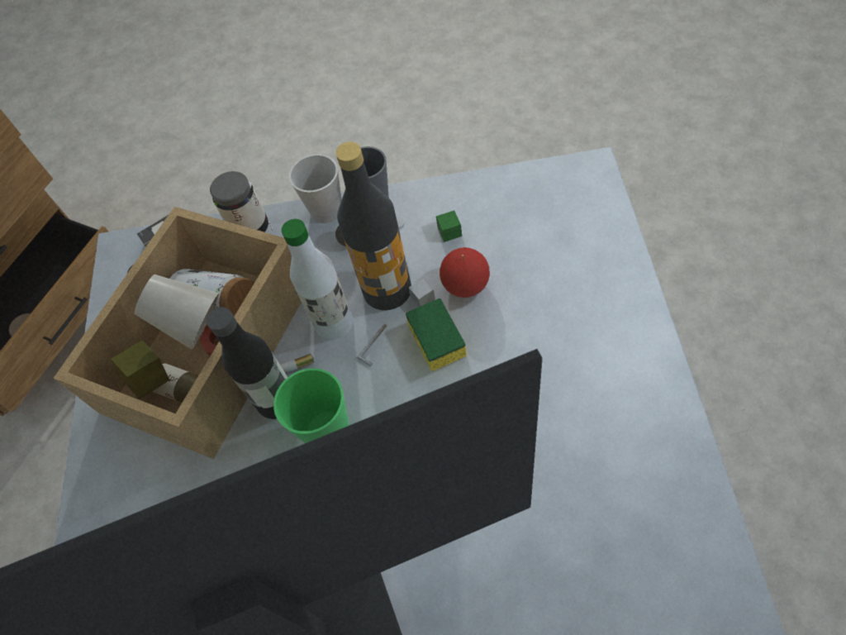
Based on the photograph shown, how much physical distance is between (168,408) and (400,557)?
0.45 meters

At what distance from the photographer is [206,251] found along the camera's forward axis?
1124 millimetres

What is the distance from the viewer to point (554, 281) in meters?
1.07

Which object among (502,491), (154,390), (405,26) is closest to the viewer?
(502,491)

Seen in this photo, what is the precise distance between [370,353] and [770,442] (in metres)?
1.30

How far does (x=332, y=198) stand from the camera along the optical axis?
1.12 meters

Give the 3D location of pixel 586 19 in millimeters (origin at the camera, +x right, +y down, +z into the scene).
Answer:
(634, -1152, 2750)

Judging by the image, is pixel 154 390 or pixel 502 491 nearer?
pixel 502 491

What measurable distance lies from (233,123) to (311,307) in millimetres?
1919

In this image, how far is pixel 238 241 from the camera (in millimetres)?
1047

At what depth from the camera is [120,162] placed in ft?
8.64

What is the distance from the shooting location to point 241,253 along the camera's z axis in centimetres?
107.9

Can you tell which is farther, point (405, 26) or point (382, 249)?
point (405, 26)

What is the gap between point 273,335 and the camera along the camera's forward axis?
1.04 m

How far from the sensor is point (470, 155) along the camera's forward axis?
246.1 cm

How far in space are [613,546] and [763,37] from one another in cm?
238.8

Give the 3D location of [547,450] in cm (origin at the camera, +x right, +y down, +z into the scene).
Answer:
(16.4, 17.5, 93.7)
